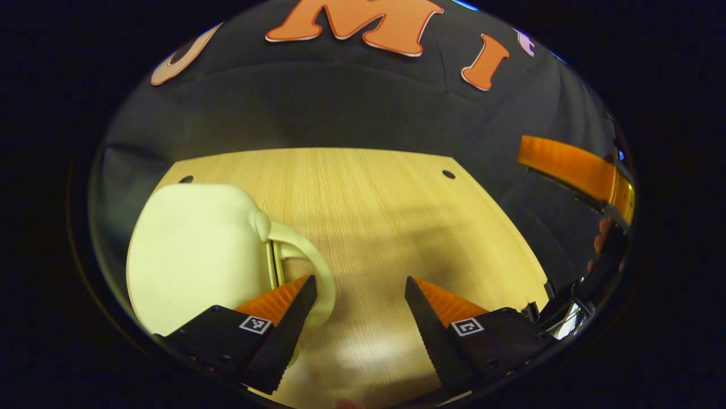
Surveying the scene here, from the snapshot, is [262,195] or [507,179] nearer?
[262,195]

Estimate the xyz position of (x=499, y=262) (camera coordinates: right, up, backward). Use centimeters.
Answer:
(36.3, -16.9, -35.2)

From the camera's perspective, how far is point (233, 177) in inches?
16.02

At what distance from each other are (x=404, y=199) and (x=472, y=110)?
1.678 ft

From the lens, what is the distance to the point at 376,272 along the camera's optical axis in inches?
12.04

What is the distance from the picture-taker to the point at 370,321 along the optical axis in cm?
23.2

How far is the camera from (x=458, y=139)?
0.63 metres

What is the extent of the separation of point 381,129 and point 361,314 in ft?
1.84

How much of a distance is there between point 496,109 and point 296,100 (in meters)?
0.76

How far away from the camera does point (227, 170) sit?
418 millimetres

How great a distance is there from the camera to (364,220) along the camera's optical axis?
392 millimetres

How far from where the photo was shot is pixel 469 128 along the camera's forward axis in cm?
58.6

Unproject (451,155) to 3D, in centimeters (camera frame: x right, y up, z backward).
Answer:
(39.7, 26.0, -71.0)

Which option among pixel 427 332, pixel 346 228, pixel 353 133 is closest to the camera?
pixel 427 332

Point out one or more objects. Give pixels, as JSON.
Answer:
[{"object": "closed suitcase", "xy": [195, 250]}]

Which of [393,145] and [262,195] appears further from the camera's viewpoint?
[393,145]

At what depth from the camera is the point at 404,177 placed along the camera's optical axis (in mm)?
527

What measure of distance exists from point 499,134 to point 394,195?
63.6 cm
